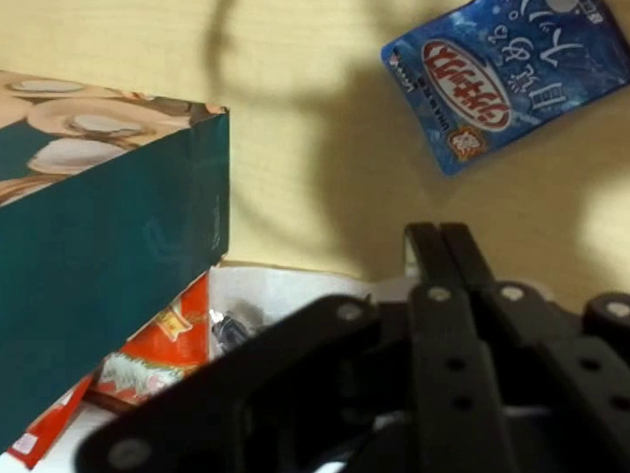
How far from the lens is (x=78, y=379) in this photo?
32.0 centimetres

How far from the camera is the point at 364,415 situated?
12.7 cm

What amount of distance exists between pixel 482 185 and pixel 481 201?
0.01 m

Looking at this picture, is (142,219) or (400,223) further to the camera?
(400,223)

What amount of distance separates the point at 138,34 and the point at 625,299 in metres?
0.39

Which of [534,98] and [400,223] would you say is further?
[400,223]

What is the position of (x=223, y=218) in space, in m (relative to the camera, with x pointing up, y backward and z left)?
(0.013, -0.455, 0.064)

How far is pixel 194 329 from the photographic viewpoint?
49.7 centimetres

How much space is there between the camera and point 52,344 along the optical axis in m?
0.29

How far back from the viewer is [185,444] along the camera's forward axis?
0.09 meters

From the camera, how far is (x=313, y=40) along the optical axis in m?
0.40

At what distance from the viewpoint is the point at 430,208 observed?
419mm

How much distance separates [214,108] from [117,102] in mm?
62

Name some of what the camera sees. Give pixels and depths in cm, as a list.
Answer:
- green bag [46,311]: 28.8 cm
- blue packet [515,61]: 35.7 cm

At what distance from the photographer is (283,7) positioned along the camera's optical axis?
396 mm

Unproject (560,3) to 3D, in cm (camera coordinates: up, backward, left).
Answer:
(12.5, -34.0, -13.2)

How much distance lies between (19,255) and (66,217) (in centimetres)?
3.0

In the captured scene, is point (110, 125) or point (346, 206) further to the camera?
point (346, 206)
